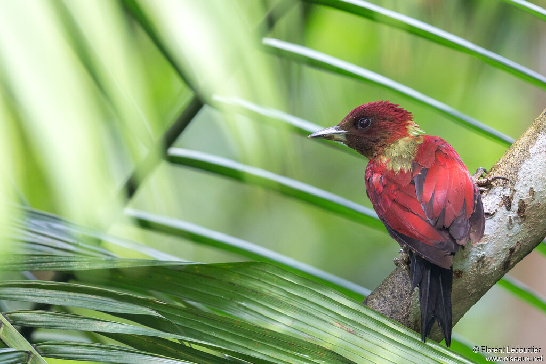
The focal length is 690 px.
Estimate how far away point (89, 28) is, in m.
0.228
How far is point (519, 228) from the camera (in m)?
0.445
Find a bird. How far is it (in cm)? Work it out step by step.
Pixel: (417, 199)
Opposite edges: (378, 100), (450, 343)
Apparent size = √((450 − 378)² + (343 − 100)²) = 253 px
Actual size ≈ 18.3 cm
Distance from the camera = focal length × actual size / apparent size = 690 × 18.3 / 253 = 49.9 cm
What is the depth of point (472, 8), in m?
0.525
